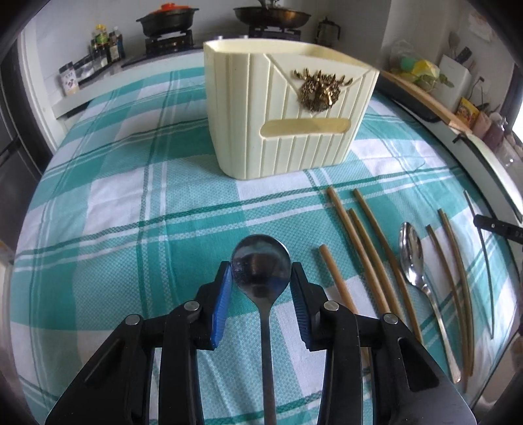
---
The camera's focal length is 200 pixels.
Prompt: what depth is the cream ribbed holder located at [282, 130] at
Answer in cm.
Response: Around 16.5 cm.

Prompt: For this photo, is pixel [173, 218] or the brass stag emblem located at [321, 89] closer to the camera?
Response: The brass stag emblem located at [321, 89].

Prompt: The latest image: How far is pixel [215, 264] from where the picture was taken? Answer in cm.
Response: Around 15.2 cm.

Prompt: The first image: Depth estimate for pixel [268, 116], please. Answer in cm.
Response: Around 14.8 cm.

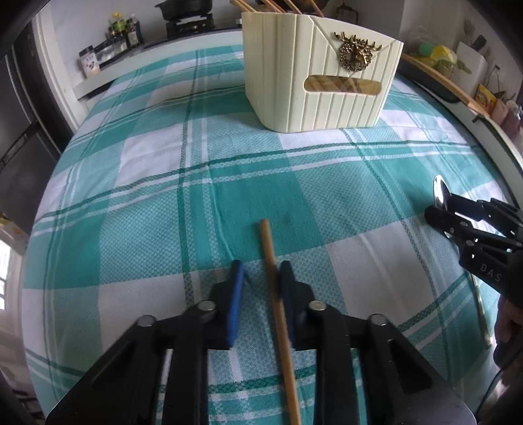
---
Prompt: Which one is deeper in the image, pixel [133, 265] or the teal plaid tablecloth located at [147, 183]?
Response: The teal plaid tablecloth located at [147, 183].

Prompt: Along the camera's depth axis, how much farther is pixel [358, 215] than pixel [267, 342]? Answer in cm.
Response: Around 4.4 cm.

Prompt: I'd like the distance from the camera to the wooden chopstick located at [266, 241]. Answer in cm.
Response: Around 13.7 cm.

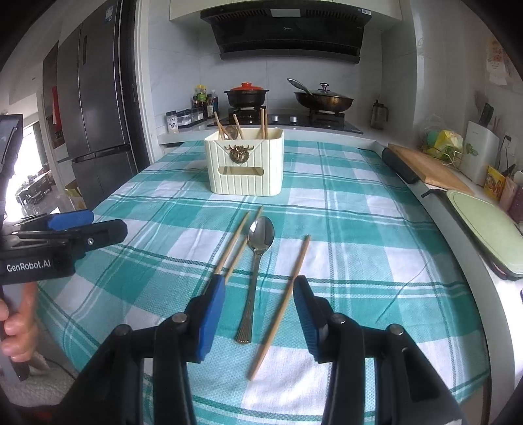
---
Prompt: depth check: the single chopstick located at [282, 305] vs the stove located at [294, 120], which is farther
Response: The stove.

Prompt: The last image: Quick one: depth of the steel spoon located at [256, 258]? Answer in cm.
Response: Around 28.6 cm.

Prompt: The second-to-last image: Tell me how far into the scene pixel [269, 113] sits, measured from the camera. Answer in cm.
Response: Around 18.5 cm.

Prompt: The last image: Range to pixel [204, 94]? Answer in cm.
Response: Around 109.9 cm.

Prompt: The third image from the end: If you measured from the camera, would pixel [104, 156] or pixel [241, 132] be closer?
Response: Pixel [241, 132].

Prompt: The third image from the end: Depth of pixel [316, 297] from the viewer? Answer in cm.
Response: Around 8.2 cm.

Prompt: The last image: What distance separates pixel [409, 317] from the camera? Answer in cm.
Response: Around 18.6 cm.

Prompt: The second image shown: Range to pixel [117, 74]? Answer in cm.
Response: Around 37.6 cm.

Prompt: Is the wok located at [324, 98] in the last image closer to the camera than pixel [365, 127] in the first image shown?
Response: No.

